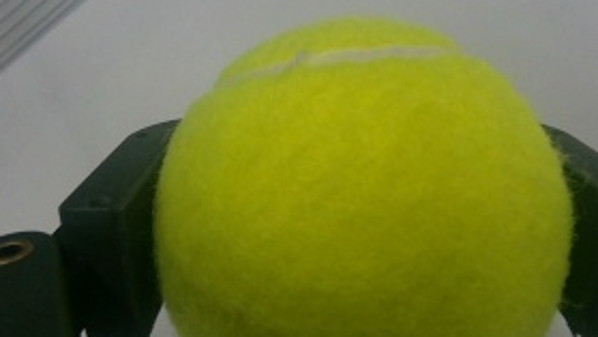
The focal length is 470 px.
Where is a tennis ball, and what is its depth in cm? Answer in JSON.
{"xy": [363, 198], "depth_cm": 6.0}
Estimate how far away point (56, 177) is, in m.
0.202
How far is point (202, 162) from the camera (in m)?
0.067
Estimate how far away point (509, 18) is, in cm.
17.2
